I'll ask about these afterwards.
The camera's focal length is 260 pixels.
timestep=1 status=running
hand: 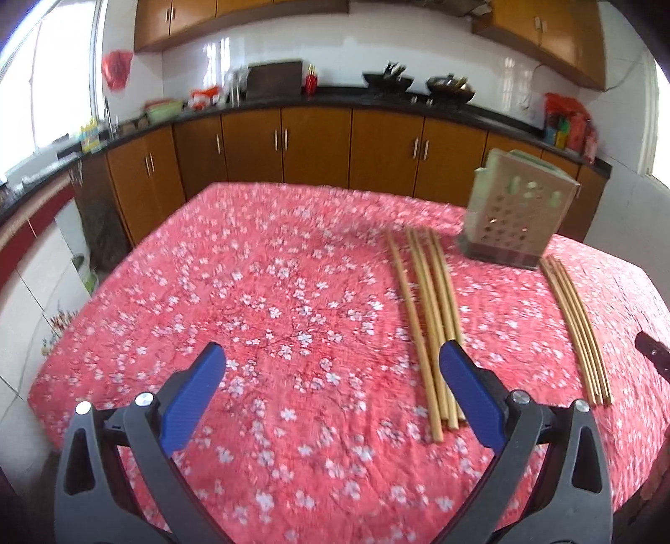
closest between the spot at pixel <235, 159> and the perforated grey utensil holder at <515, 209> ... the perforated grey utensil holder at <515, 209>
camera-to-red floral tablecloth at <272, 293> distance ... 0.8 ft
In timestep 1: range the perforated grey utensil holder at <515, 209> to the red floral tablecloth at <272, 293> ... 1.0 ft
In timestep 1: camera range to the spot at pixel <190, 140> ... 4.3 ft
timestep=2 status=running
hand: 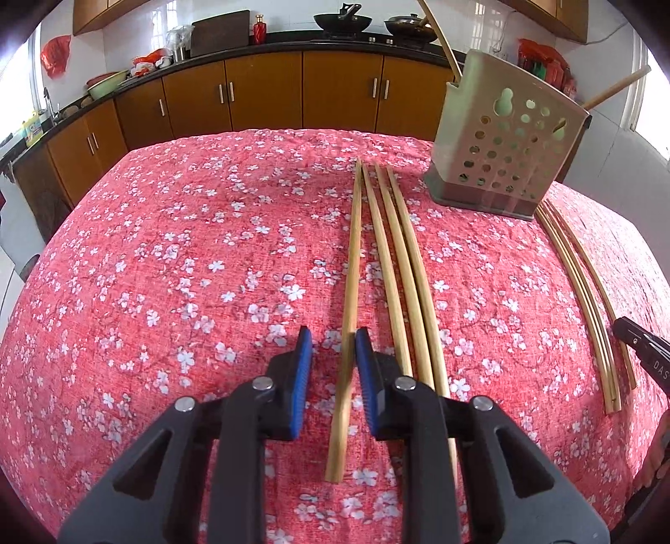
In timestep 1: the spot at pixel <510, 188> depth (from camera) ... 0.8 ft
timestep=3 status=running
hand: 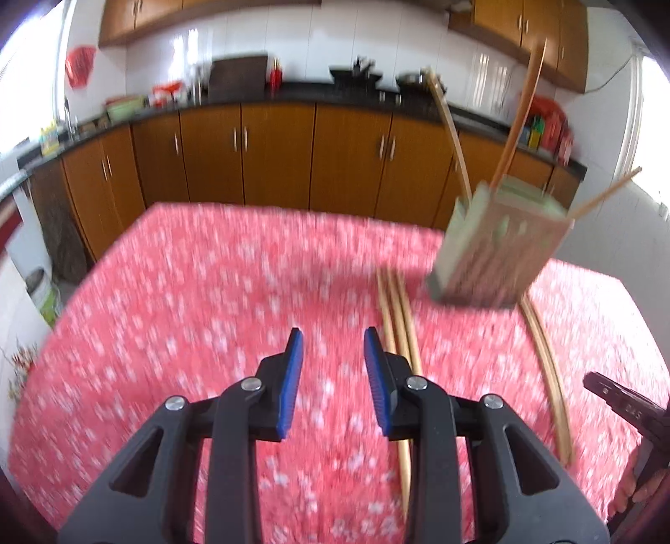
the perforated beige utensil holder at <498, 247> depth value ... 0.7 ft
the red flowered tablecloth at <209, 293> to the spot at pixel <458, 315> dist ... 0.9 ft
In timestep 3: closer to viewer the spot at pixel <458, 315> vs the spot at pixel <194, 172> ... the spot at pixel <458, 315>
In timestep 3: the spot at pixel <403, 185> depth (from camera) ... 4.4 ft
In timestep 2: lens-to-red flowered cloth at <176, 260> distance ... 0.5 ft
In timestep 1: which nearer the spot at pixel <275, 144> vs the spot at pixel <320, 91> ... the spot at pixel <275, 144>
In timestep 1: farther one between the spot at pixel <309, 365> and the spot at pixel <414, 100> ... the spot at pixel <414, 100>
